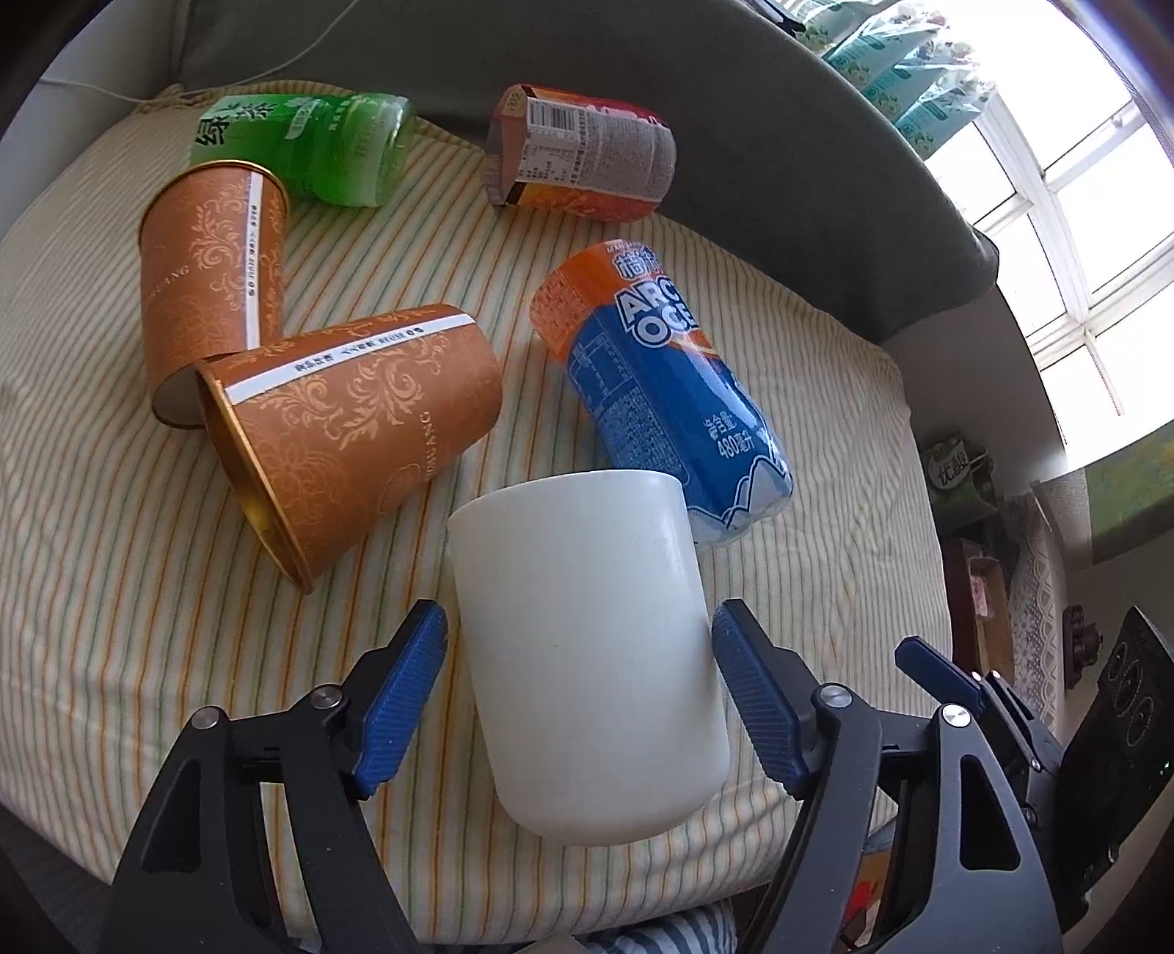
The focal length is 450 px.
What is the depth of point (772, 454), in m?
0.147
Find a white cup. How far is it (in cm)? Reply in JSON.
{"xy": [587, 646], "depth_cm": 9.7}
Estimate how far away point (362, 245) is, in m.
0.184
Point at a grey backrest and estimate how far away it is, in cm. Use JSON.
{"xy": [771, 147], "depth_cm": 26.5}
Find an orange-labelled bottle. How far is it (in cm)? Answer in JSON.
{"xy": [587, 153], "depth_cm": 19.1}
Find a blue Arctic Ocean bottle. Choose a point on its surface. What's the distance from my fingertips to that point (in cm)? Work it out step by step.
Where the fingertips would meet: pixel (578, 605), depth ≈ 13.1 cm
Blue Arctic Ocean bottle: pixel (660, 388), depth ≈ 15.1 cm
Ahead = object depth − fingertip depth = 15.1 − 13.1 = 2.0 cm
Right of the fingertips ≈ 2.8 cm
Down from the fingertips ≈ -6.9 cm
Straight-line distance = √(ahead² + right² + down²) = √(2.0² + 2.8² + (-6.9)²) = 7.7 cm
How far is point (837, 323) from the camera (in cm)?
35.3
